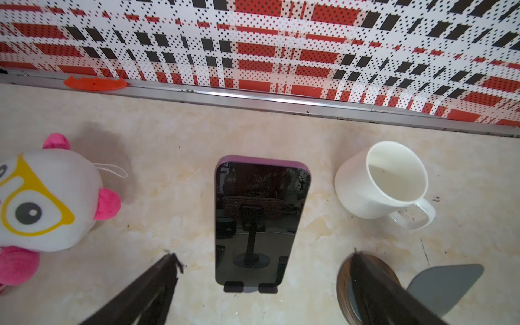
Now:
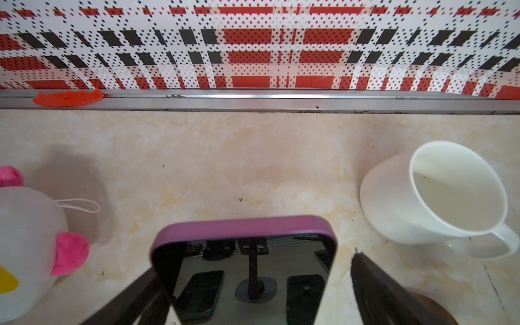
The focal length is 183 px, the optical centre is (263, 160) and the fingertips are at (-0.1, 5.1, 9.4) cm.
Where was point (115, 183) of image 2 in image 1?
[138, 157]
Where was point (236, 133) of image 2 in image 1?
[240, 126]
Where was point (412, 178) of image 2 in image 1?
[367, 164]
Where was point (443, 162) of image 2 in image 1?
[393, 158]
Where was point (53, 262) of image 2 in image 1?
[96, 209]
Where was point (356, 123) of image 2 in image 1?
[336, 127]
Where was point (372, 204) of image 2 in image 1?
[342, 187]
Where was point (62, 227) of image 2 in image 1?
[100, 184]
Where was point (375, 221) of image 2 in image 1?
[344, 200]
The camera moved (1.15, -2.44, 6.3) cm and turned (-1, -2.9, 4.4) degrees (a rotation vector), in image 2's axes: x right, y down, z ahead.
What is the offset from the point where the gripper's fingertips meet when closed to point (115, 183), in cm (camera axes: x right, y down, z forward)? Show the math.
Match in image 1: (138, 157)
Lens distortion: small
With the camera's turn undone = (138, 157) rotated by (1, 2.9, -4.4) degrees = (151, 163)
Parallax in x = 151 - 115 = 36 px
Pixels from centre = 151 - 263 = -112 px
Depth = (focal length · move right - pixels from centre · move ahead) / parallax = (183 · 1.15 - (-112) · 6.3) / 36 = (210.45 - (-705.6)) / 36 = 916.05 / 36 = 25.4 cm
Right of the camera ≈ -20.7 cm
Down from the camera ≈ 2.9 cm
From the fingertips = (right, down, depth) - fingertips = (-20.7, 2.9, 25.4) - (-0.1, 5.1, 9.4) = (-20.6, -2.2, 16.0) cm
Is that point where the fingertips would close? no
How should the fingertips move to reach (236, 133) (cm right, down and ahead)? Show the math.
Match in image 1: (240, 126)
Lens distortion: small
With the camera's turn undone = (240, 126) rotated by (1, 2.9, -4.4) degrees = (247, 124)
Parallax in x = 247 - 236 = 11 px
Pixels from centre = 247 - 263 = -16 px
Depth = (focal length · move right - pixels from centre · move ahead) / parallax = (183 · 1.15 - (-16) · 6.3) / 11 = (210.45 - (-100.8)) / 11 = 311.25 / 11 = 28.3 cm
Right of the camera ≈ -4.2 cm
Down from the camera ≈ -4.0 cm
From the fingertips = (right, down, depth) - fingertips = (-4.2, -4.0, 28.3) - (-0.1, 5.1, 9.4) = (-4.1, -9.1, 18.9) cm
Is that point where the fingertips would close? no
